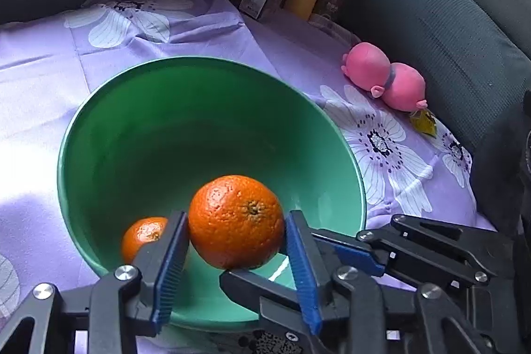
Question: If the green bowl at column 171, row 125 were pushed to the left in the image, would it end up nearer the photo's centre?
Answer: no

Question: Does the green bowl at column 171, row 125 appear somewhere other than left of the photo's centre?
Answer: no

